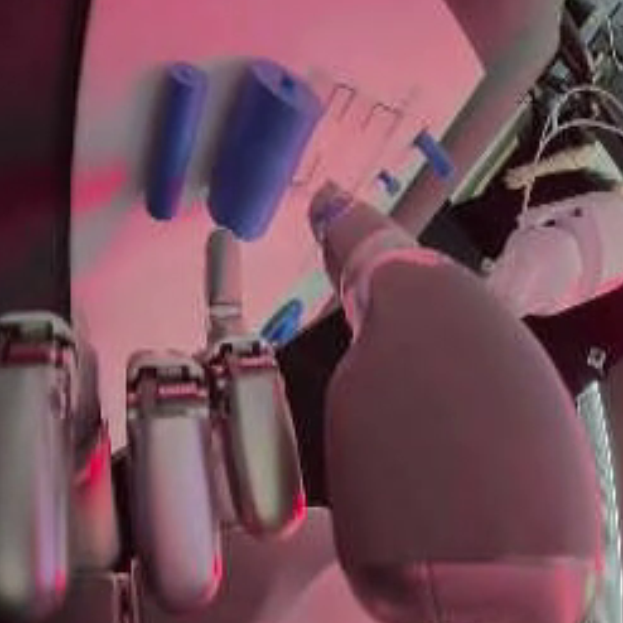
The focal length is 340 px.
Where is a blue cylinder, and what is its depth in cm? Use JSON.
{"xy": [273, 117], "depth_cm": 11.7}
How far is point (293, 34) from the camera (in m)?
0.13
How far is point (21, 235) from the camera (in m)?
0.10
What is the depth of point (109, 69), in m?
0.09
